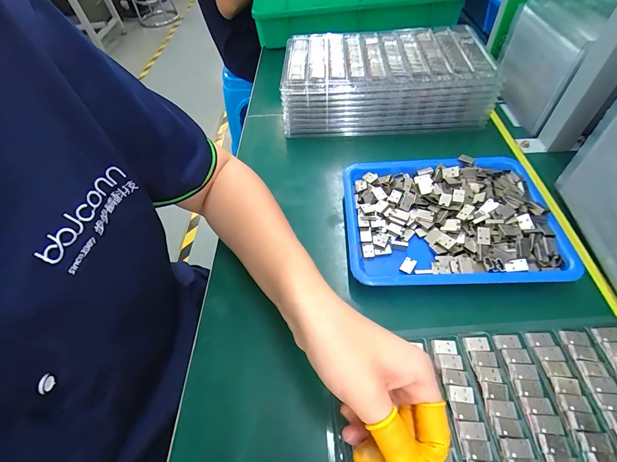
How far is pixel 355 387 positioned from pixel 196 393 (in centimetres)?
16.3

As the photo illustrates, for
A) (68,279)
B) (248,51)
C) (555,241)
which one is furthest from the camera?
(248,51)

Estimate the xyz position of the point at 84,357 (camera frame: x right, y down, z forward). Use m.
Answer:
(-0.147, 0.083, 0.204)

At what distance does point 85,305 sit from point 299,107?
0.37 meters

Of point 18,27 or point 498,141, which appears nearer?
point 18,27

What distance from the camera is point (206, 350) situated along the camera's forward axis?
0.29 meters

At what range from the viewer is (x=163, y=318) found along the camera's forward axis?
11.91 inches

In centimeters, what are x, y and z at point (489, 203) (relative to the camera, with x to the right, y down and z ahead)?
(19.7, -3.0, 33.8)

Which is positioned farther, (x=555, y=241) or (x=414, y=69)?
(x=414, y=69)

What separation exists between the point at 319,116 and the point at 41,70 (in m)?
0.35

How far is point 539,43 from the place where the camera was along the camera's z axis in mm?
416

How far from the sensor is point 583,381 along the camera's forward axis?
0.25 metres

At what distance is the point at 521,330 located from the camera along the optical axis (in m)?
0.28

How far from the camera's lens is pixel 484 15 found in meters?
0.61

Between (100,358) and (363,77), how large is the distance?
43.4cm

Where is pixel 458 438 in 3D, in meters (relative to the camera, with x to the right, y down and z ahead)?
(0.112, 0.155, 0.233)

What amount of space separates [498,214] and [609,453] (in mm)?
203

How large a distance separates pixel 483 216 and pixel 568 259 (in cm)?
8.3

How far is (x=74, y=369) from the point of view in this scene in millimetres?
197

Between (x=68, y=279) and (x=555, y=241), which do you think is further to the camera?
(x=555, y=241)

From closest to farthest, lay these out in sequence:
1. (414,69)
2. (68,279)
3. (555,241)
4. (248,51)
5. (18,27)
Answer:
(18,27)
(68,279)
(555,241)
(414,69)
(248,51)

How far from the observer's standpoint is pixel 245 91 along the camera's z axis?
1.24 metres

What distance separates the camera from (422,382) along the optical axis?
0.18m
